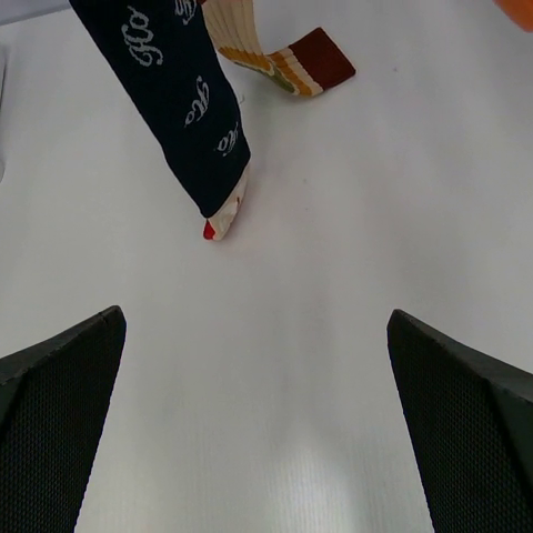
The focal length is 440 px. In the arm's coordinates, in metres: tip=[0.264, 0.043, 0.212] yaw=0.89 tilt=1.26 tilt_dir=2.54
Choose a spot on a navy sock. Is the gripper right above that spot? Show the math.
Navy sock: at (153, 41)
Going straight down, the gripper lands at: (318, 384)
Error right in the picture ≈ -0.057 m
Error up in the picture ≈ 0.150 m
Picture right, in the arm's axes = (cos(yaw), sin(yaw)) = (cos(0.89), sin(0.89)) = (0.629, 0.777)
Picture up, in the arm's axes = (-sin(yaw), cos(yaw)) = (-0.777, 0.629)
Move = error right × picture right + error up × picture up = -0.057 × (0.629, 0.777) + 0.150 × (-0.777, 0.629) = (-0.152, 0.050) m
Goal = tip + move = (0.264, 0.043) + (-0.152, 0.050) = (0.112, 0.093) m
Length of the move = √((-0.152)² + 0.050²) = 0.160 m
Lined up (within 0.02 m)? 0.160 ≥ 0.02, so no
